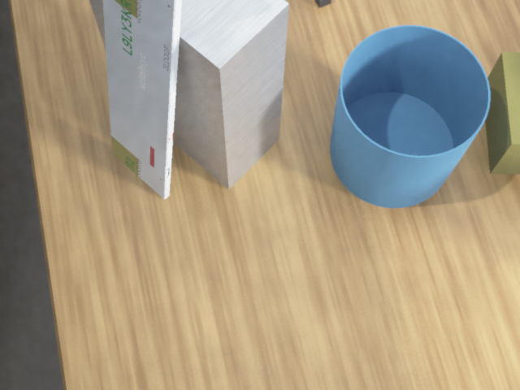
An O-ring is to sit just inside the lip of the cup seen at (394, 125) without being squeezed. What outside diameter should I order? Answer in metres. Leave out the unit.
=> 0.078
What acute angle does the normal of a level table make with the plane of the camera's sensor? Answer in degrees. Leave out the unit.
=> 69
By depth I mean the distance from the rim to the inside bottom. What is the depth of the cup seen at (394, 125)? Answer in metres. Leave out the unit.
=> 0.072
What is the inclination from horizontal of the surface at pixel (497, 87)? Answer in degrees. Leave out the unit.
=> 90
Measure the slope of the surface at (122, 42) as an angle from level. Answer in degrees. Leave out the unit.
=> 79
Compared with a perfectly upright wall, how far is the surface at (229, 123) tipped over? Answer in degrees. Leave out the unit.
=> 0
